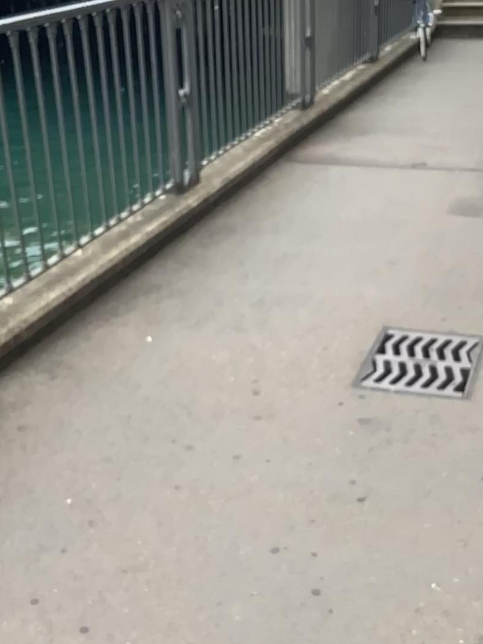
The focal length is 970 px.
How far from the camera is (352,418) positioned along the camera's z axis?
3.16 m

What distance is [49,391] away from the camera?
3.41 metres

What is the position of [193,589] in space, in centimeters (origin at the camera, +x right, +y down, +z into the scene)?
(-12, 66, 236)

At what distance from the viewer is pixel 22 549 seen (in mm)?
2532

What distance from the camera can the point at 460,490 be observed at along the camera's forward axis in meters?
2.73

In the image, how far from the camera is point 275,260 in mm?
4602

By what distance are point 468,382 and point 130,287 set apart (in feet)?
5.46

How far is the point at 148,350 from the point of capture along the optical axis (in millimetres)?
3713

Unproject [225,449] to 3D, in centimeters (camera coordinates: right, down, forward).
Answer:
(-5, 40, 299)

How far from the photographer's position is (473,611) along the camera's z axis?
7.31 ft

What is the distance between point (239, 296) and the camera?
420 centimetres

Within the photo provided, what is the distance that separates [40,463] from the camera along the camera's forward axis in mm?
2940

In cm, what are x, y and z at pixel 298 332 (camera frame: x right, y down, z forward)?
(22, 4, 383)
